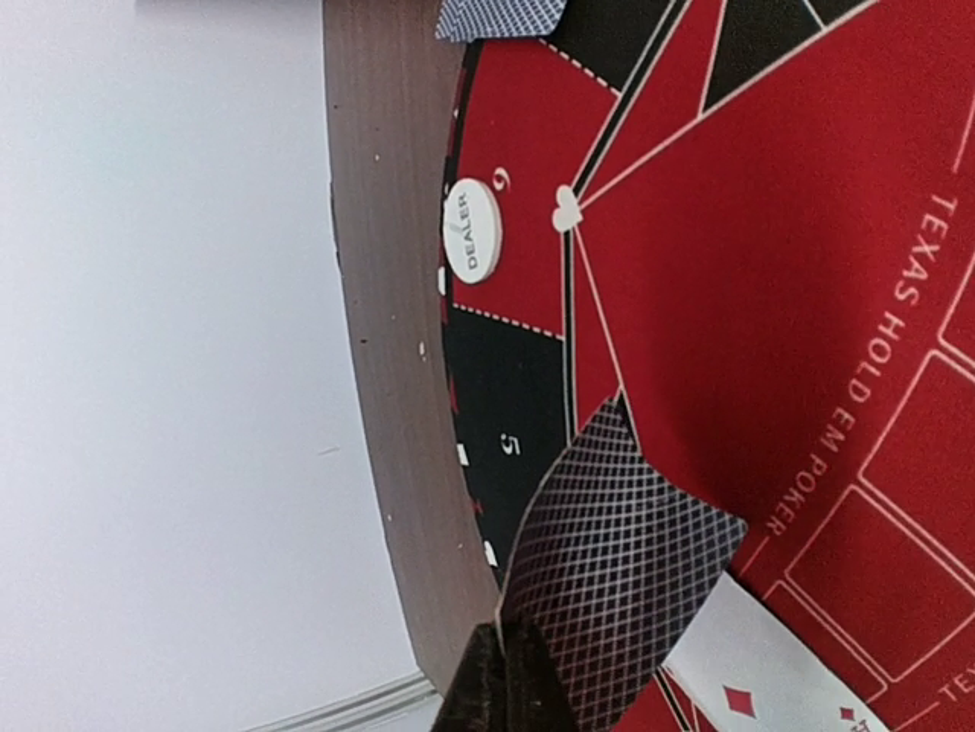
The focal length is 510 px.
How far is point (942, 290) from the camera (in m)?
0.075
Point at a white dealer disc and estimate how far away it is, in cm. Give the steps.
Location: (473, 214)
Endpoints: (472, 179), (472, 282)
Size in pixels = 282 - 179 = 103 px
True size ~ 4.6 cm
Distance from the camera = focal length * true size / size in pixels = 510 * 4.6 / 103 = 22.8 cm
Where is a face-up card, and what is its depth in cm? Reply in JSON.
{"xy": [753, 679], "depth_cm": 12.8}
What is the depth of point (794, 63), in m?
0.089
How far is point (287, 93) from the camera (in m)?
0.409
